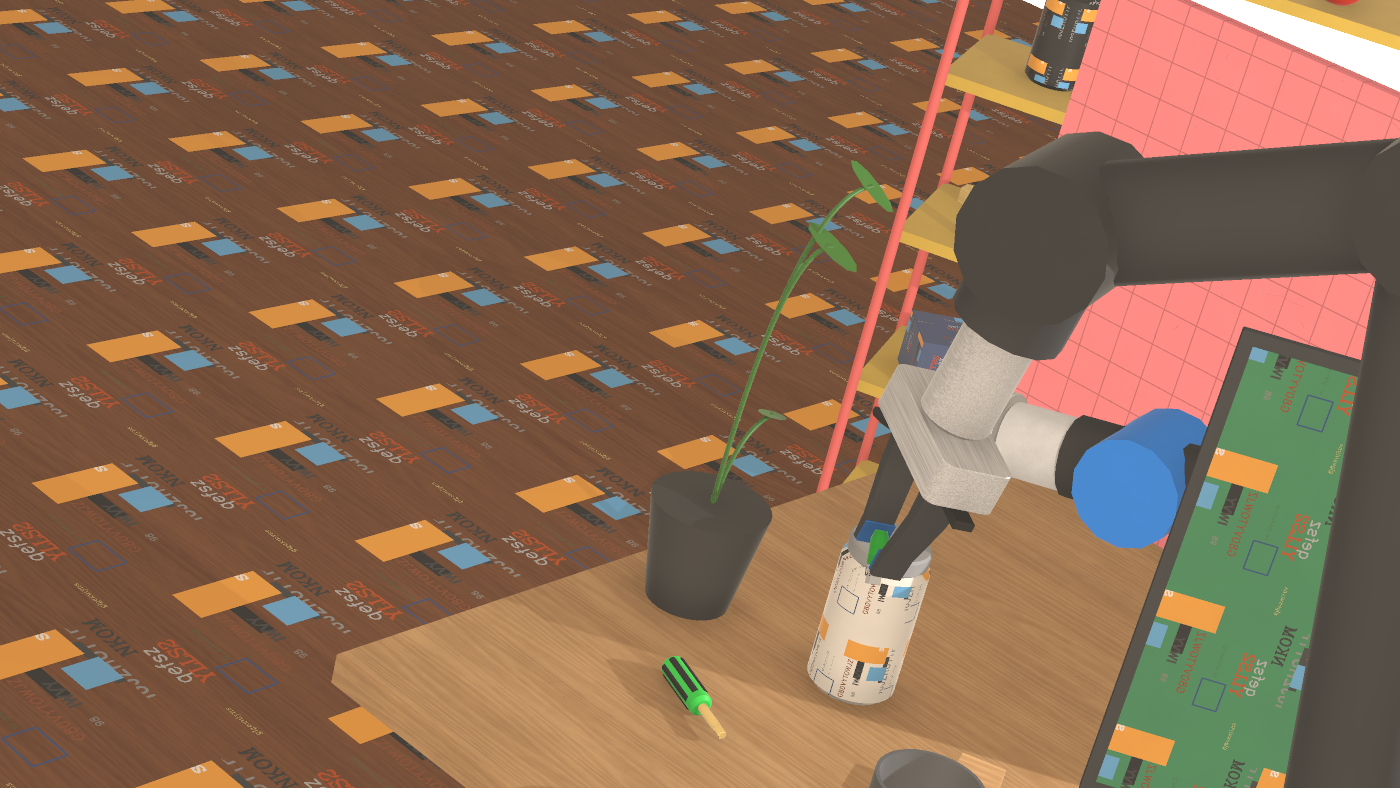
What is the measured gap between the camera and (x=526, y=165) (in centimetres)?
502.6

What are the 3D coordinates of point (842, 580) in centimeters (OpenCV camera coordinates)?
(11.4, 14.9, 205.1)

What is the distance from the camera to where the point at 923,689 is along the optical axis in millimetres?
2132

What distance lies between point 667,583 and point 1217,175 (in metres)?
0.84

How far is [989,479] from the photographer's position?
150.8 centimetres

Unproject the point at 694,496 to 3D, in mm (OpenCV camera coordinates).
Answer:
(-5, 86, 2140)

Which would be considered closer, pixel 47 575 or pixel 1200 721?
pixel 1200 721

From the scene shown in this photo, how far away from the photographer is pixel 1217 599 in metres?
1.71

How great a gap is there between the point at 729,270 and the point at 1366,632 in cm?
340.2

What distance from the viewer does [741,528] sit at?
2.11 meters

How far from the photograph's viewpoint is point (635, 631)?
6.914ft

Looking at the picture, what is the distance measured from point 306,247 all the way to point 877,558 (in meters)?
2.99

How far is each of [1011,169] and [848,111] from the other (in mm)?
4401

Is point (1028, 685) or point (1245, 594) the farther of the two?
point (1028, 685)

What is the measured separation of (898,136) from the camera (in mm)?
5717

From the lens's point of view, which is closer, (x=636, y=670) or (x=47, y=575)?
(x=636, y=670)

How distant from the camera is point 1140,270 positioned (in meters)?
1.43
